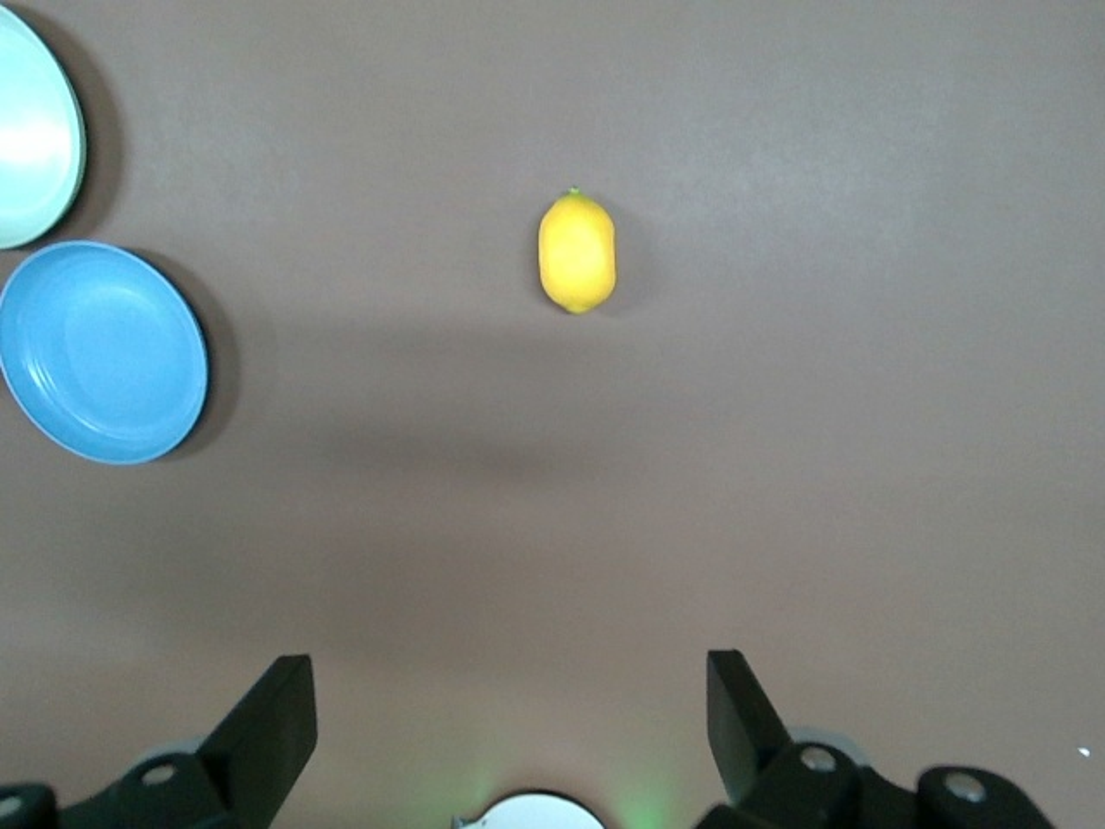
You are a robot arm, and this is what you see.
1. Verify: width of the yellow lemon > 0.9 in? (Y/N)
Y.
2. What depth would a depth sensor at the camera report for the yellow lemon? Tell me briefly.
Around 18.4 in.
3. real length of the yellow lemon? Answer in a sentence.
That's around 3.6 in.
